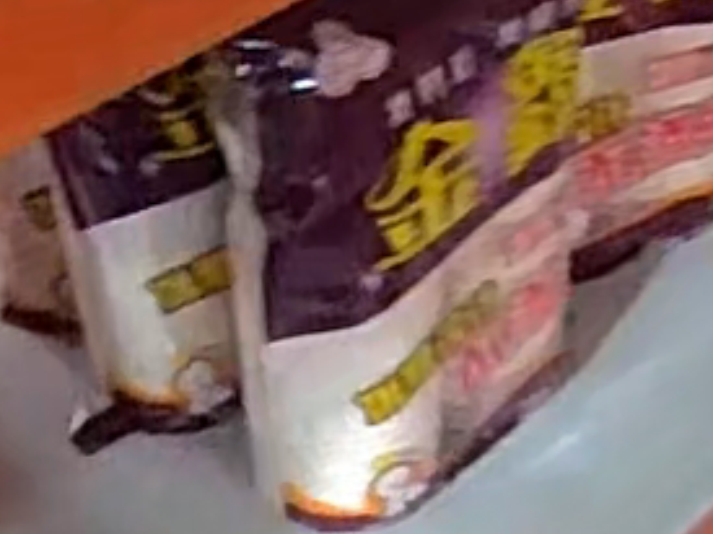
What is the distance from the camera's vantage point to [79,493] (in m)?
0.61

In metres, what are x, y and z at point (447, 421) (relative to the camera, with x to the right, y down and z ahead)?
(0.034, 0.059, 0.606)

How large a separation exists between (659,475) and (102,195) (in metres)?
0.24

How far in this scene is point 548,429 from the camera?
0.63 metres

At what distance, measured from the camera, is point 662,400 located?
2.068ft

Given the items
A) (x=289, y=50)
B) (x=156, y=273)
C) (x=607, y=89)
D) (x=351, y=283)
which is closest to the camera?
(x=289, y=50)

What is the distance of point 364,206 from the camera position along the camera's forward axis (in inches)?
19.57

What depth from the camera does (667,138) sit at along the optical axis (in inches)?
27.34

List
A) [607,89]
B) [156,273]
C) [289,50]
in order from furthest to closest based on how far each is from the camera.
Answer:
[607,89], [156,273], [289,50]

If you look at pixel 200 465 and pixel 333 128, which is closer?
pixel 333 128

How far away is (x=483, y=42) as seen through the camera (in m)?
0.51

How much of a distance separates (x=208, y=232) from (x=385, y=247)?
8.7 cm

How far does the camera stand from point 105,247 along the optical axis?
595mm

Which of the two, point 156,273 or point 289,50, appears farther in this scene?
point 156,273

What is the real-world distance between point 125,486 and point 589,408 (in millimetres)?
185

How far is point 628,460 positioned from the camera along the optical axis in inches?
24.36

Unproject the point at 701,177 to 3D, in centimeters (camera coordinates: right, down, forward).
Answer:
(15.5, -4.0, 72.2)

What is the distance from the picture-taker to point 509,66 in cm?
53.1

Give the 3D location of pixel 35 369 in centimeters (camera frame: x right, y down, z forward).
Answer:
(-13.7, 4.4, 67.2)

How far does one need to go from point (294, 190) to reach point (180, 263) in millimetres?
104

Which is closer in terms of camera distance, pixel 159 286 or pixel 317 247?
pixel 317 247

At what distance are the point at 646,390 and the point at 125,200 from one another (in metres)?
0.22

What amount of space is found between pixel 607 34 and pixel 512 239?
124 millimetres
